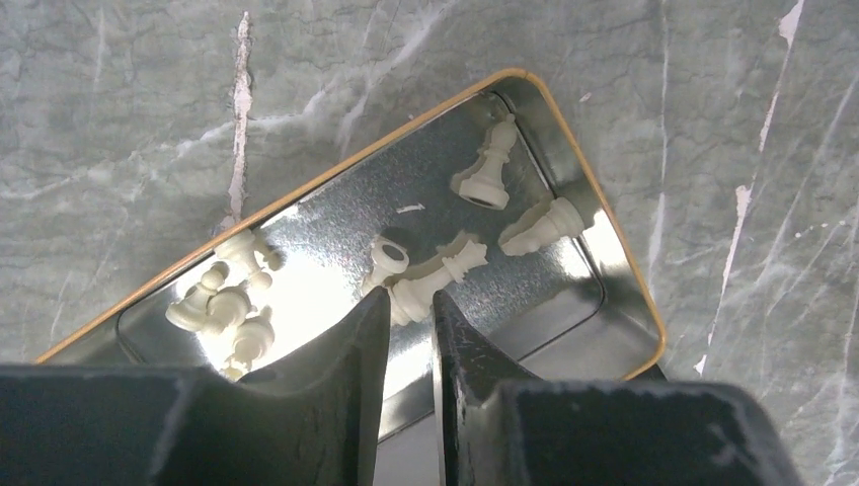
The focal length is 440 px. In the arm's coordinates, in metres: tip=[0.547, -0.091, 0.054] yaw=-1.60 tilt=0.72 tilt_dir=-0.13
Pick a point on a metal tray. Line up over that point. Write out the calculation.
Metal tray: at (559, 303)
Going straight down, the gripper lands at: (406, 276)
Offset right in the image ≈ 0.070 m
Offset up in the image ≈ -0.016 m
Image right, in the arm's axes = (cos(yaw), sin(yaw)) = (cos(-1.60), sin(-1.60)) = (-0.029, -1.000)
Image up, in the arm's axes = (-sin(yaw), cos(yaw)) = (1.000, -0.029)
Move = offset right × image right + offset up × image up = 0.070 × (-0.029, -1.000) + (-0.016) × (1.000, -0.029) = (-0.018, -0.070) m
Goal = tip + move = (0.547, -0.091) + (-0.018, -0.070) = (0.529, -0.161) m
Length of the move = √((-0.018)² + (-0.070)²) = 0.072 m
Already lined up (within 0.02 m)? 0.072 ≥ 0.02, so no
